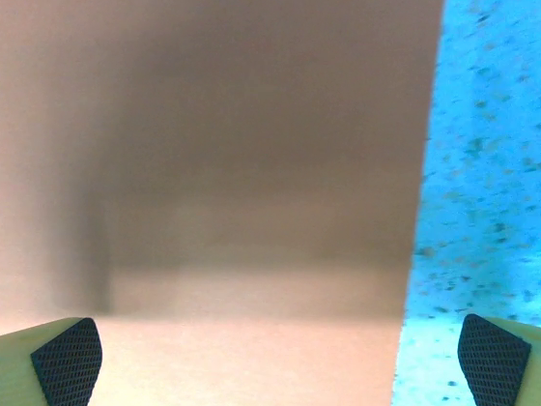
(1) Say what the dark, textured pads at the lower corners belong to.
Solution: The gripper's fingers
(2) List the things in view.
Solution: Pinkish-brown flat surface, speckled blue surface, two gripper fingertips
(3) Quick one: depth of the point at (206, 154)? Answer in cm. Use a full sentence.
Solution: The camera is separated from the point at (206, 154) by 9.2 cm.
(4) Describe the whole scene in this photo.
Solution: A plain, pinkish-brown flat surface fills most of the view, with soft shadows falling across it. Along the right side is a bright blue surface covered in dark speckles. The tips of two gripper fingers with dark textured pads show at the lower left and lower right.
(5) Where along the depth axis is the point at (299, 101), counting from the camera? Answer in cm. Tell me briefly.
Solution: The camera depth at the point at (299, 101) is 8.7 cm.
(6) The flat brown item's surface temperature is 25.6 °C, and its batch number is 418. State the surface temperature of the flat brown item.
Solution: 25.6 °C
